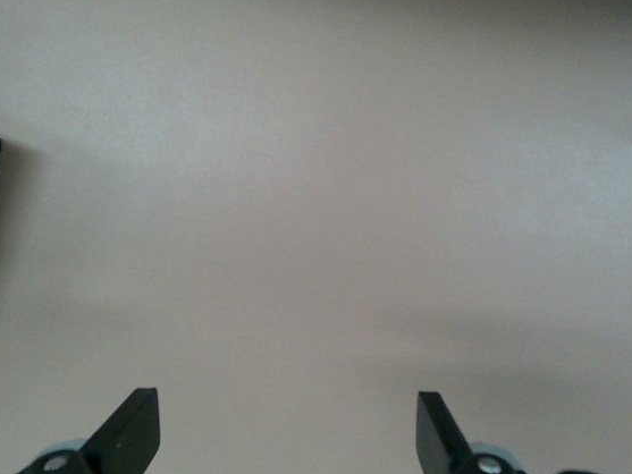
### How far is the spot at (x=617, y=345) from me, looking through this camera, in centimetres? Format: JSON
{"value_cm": 54.9}

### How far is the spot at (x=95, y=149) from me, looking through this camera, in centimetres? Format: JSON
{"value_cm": 55.3}

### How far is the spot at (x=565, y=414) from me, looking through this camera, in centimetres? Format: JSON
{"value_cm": 55.6}

